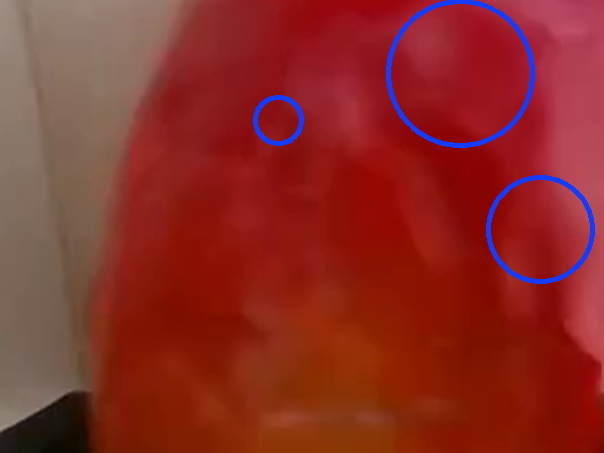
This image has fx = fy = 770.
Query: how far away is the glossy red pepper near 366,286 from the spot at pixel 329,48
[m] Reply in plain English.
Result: The distance is about 0.02 metres.
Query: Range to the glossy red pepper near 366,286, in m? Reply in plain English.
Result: Its depth is about 0.07 metres.
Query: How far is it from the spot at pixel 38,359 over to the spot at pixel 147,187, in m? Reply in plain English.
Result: About 0.05 metres apart.
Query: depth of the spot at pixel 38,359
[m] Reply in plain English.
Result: Roughly 0.12 metres.
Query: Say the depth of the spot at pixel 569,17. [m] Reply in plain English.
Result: The camera is 0.08 metres from the spot at pixel 569,17.
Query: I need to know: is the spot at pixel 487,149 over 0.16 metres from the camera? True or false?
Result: false
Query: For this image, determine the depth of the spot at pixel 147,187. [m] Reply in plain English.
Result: The spot at pixel 147,187 sits about 0.08 metres away.
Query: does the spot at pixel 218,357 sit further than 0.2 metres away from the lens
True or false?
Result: false
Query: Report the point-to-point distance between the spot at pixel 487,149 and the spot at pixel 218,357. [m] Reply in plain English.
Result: It's about 0.03 metres.
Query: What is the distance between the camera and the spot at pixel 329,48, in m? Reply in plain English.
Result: Estimated at 0.08 metres.
